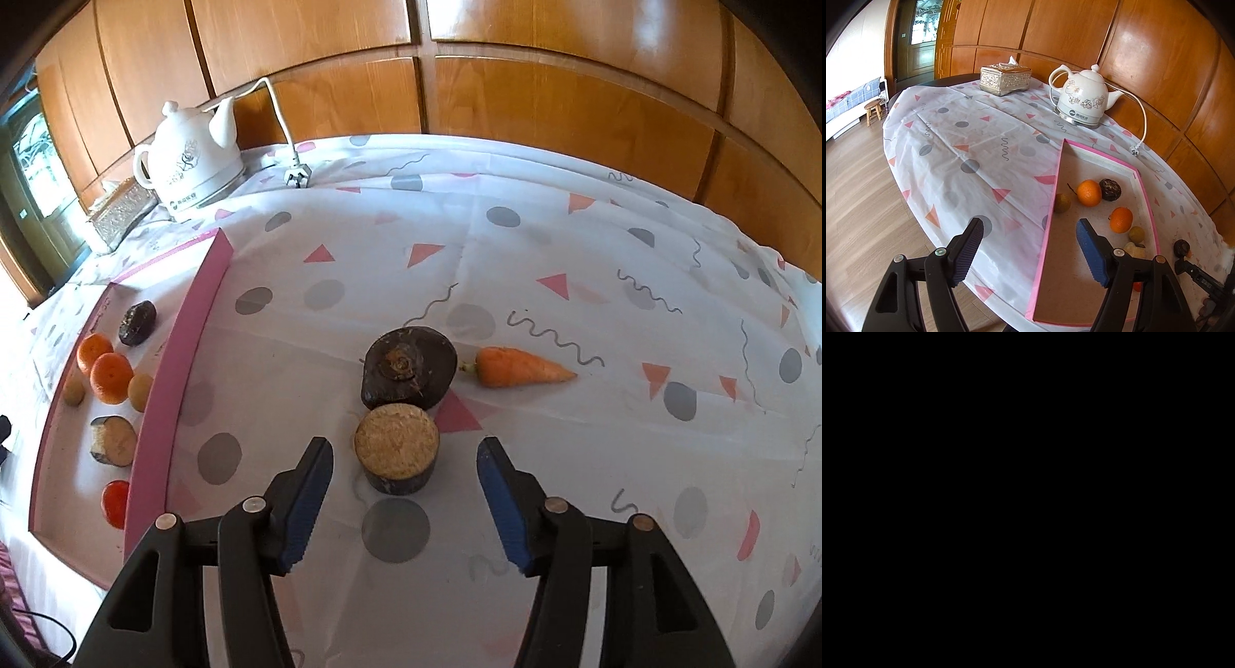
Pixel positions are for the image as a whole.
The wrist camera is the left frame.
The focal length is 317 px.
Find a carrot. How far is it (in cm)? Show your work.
Pixel: (519, 368)
Edge pixels: (517, 349), (517, 385)
Size in the image = 385 - 349 = 36 px
Actual size: about 1.9 cm
Depth = focal length * actual size / size in the image = 317 * 1.9 / 36 = 16.7 cm
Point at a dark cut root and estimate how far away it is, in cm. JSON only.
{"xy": [408, 368], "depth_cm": 14.6}
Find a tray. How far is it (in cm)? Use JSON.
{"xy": [174, 359], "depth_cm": 16.5}
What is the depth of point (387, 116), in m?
0.331
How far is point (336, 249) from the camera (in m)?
0.243
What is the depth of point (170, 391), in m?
0.157
